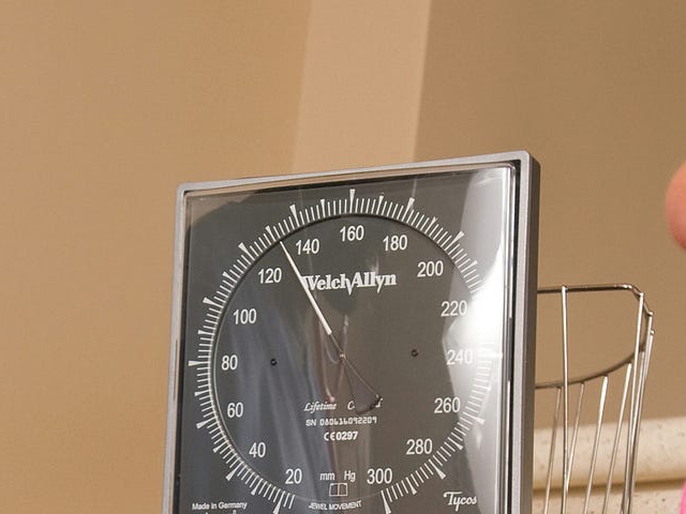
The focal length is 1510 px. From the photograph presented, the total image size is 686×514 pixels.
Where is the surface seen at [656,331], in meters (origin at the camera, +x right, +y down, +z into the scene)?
(0.51, 0.12, 2.53)

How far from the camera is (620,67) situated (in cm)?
246

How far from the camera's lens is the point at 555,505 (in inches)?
57.7

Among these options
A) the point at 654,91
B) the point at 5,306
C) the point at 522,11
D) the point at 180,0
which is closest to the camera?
the point at 5,306

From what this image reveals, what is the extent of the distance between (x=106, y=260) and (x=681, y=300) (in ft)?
4.20

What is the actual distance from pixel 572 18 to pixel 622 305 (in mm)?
451

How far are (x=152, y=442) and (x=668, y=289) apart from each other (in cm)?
117

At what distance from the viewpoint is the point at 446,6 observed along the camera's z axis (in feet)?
6.57

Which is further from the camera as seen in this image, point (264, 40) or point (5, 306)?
point (264, 40)

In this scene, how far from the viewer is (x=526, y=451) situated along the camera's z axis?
0.93 m

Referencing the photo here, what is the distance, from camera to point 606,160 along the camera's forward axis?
2.42m

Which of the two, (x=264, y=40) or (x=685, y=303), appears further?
(x=685, y=303)

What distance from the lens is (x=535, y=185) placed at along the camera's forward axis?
3.16 ft

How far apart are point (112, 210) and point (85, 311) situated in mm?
129

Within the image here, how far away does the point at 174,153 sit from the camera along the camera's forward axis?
5.95ft

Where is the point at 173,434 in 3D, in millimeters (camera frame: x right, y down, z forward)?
(-113, 119, 1001)

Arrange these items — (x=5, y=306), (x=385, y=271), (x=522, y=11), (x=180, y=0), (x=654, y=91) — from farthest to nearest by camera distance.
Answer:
(x=654, y=91), (x=522, y=11), (x=180, y=0), (x=5, y=306), (x=385, y=271)

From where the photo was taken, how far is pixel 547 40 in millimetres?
2246

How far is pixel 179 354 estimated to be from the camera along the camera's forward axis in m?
1.01

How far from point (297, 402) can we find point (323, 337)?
45mm

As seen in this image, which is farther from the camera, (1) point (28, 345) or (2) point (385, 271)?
(1) point (28, 345)

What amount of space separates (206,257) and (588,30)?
1.46 meters

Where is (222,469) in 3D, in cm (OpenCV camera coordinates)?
(-8, 14, 99)
